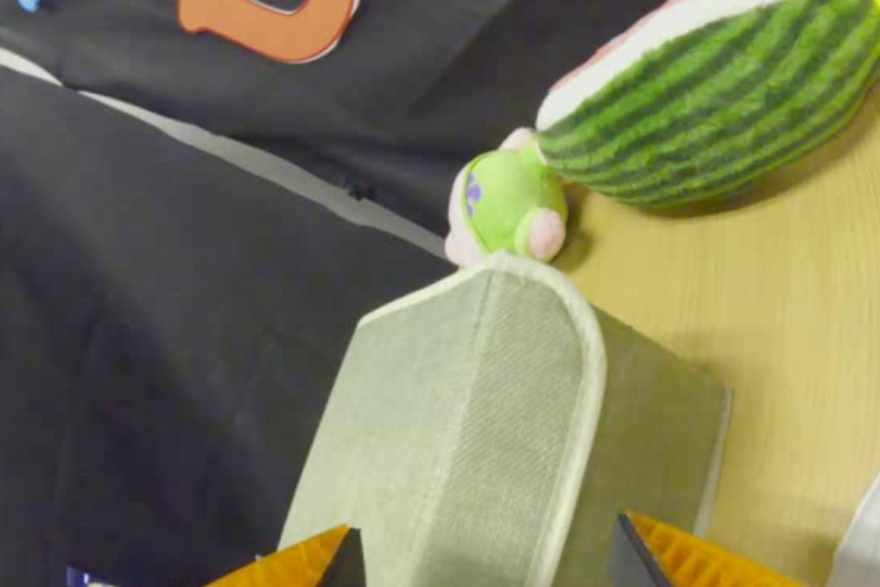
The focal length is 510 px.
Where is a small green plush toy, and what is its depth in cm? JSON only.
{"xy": [505, 210], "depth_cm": 47.5}
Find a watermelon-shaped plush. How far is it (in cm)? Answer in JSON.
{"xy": [731, 78], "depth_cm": 23.3}
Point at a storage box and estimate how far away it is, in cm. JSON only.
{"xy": [519, 424], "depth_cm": 19.0}
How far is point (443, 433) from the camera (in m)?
0.18
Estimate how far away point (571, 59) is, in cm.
55.4
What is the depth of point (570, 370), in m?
0.21
